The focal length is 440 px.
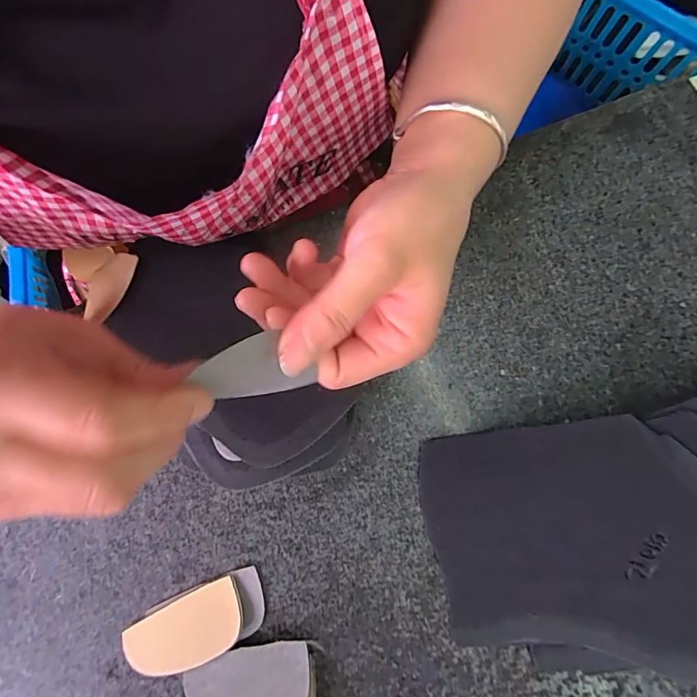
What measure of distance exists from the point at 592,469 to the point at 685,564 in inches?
2.21

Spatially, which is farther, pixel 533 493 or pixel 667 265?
pixel 667 265

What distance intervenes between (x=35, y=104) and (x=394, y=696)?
1.139ft

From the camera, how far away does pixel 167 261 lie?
11.34 inches

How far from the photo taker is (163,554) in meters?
0.272

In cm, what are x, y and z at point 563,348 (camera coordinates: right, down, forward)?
(13.5, -0.2, 29.0)

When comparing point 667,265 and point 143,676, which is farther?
point 667,265

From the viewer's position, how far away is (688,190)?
0.304 meters

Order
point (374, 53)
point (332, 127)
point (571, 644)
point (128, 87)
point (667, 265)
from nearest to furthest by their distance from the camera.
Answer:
point (128, 87)
point (374, 53)
point (332, 127)
point (571, 644)
point (667, 265)

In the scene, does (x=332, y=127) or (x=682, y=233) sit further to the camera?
(x=682, y=233)

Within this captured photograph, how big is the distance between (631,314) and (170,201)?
0.951 ft

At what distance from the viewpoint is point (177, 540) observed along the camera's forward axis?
27.3 centimetres

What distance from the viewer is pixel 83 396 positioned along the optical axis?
0.136 meters

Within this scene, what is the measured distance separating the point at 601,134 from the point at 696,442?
0.682ft

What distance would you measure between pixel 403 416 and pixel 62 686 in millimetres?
255

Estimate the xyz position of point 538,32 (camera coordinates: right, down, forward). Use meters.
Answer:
(0.102, -0.172, 0.231)

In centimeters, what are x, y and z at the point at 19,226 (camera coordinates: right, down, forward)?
(-19.0, -7.1, 23.5)

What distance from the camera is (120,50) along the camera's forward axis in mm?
167

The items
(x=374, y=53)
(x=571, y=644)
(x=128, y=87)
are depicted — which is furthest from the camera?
(x=571, y=644)

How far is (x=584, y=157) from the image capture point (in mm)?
307

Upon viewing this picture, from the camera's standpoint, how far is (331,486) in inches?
10.95

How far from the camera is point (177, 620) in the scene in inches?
10.36

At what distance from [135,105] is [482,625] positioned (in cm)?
32.7
